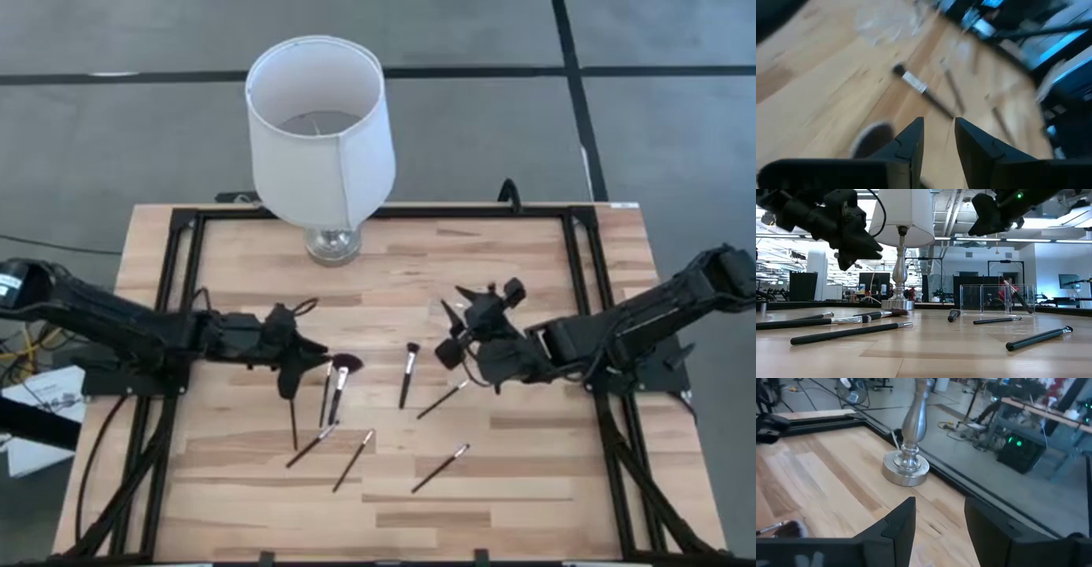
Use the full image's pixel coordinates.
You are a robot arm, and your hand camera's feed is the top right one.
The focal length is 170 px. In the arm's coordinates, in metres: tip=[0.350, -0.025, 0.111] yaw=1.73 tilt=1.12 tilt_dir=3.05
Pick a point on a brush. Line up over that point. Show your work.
Brush: at (919, 89)
Going straight down, the gripper lands at: (883, 178)
Offset right in the picture ≈ 0.040 m
Offset up in the picture ≈ 0.158 m
Picture right, in the arm's axes = (cos(yaw), sin(yaw)) = (cos(1.73), sin(1.73)) = (-0.159, 0.987)
Picture up, in the arm's axes = (-sin(yaw), cos(yaw)) = (-0.987, -0.159)
Move = offset right × picture right + offset up × picture up = 0.040 × (-0.159, 0.987) + 0.158 × (-0.987, -0.159) = (-0.162, 0.014) m
Target = tip + move = (0.350, -0.025) + (-0.162, 0.014) = (0.188, -0.011) m
Distance to move = √((-0.162)² + 0.014²) = 0.163 m
Lined up before the move (within 0.02 m)? 0.163 ≥ 0.02, so no
